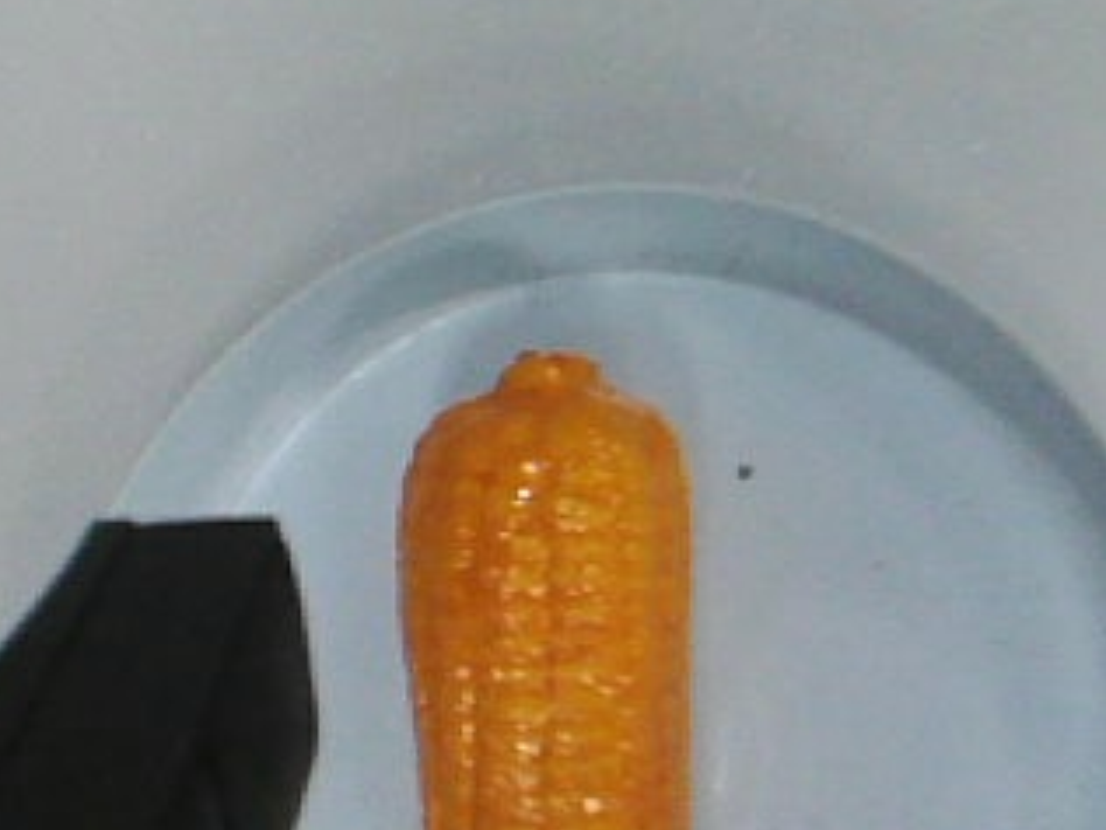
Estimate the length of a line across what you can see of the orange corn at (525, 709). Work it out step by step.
Real size ≈ 3.9 cm
Edge pixels: (419, 710), (688, 708)
Size in pixels = √((688 - 419)² + (710 - 708)²) = 269 px
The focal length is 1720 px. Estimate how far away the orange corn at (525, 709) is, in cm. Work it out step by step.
Distance from the camera = focal length · real size / size in pixels = 1720 · 3.9 / 269 = 24.9 cm
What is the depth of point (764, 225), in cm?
28.7
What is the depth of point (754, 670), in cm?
28.3
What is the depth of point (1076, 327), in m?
0.285
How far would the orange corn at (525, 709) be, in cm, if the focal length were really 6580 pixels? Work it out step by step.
Distance from the camera = focal length · real size / size in pixels = 6580 · 3.9 / 269 = 95.4 cm
